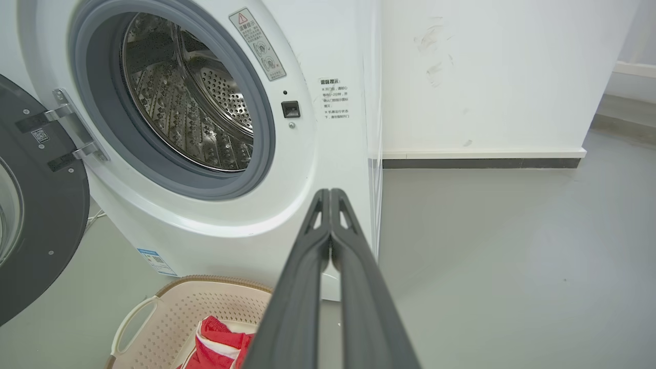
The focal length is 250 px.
Q: In this picture, how far from the camera is the clothes near (x=218, y=344)? Answer in a sentence.
A: From the lens, the clothes near (x=218, y=344) are about 47.3 centimetres away.
Q: Ranking the spot at pixel (x=442, y=33) and the spot at pixel (x=500, y=280) by distance from the camera, which comes out farther? Answer in a sentence.
A: When the spot at pixel (x=442, y=33) and the spot at pixel (x=500, y=280) are compared by camera distance, the farther is the spot at pixel (x=442, y=33).
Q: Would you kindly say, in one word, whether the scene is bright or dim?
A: Bright
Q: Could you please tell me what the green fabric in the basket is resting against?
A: The fabric is red and white, not green.
Q: Given the spot at pixel (x=551, y=283) and the spot at pixel (x=87, y=149), return the one farther from the camera. Answer in a sentence.
A: Checking the spot at pixel (x=551, y=283) against the spot at pixel (x=87, y=149), the farther from the camera turns out to be the spot at pixel (x=551, y=283).
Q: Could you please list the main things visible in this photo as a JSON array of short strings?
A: ["washing machine", "basket", "red and white fabric", "gripper", "floor", "wall"]
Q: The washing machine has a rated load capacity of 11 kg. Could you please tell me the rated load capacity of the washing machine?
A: The washing machine's rated load capacity is 11 kg.
Q: What distance separates the spot at pixel (x=257, y=107) from the camera? Answer in a sentence.
A: The distance between the lens and the spot at pixel (x=257, y=107) is 34.5 centimetres.
